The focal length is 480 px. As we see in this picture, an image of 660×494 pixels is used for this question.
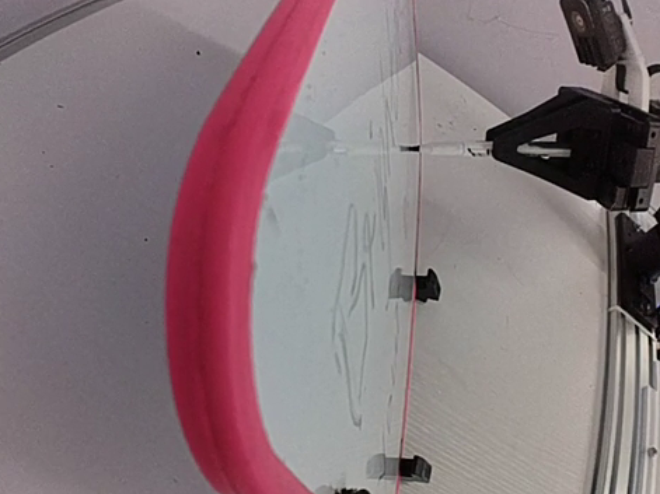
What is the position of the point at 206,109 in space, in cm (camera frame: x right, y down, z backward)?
(-11.7, -13.1, -43.3)

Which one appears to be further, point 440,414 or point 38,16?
point 38,16

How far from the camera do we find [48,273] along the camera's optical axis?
287 mm

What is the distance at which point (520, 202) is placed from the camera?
557 mm

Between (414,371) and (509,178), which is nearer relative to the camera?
(414,371)

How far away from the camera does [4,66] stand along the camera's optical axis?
0.37 meters

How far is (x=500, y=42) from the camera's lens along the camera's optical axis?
64.6 cm

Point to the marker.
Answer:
(450, 150)

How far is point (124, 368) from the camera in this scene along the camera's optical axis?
277mm

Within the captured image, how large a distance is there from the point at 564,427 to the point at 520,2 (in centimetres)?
56.7

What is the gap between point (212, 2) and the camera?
1.808 ft

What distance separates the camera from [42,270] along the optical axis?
287 mm

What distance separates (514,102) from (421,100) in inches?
8.02

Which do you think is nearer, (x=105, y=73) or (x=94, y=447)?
(x=94, y=447)

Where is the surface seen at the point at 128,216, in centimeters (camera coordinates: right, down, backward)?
(-15.2, -2.4, -33.8)

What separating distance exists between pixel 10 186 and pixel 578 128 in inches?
15.98

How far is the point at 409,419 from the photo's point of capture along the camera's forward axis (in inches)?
13.27

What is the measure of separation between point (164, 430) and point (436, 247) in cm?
29.6
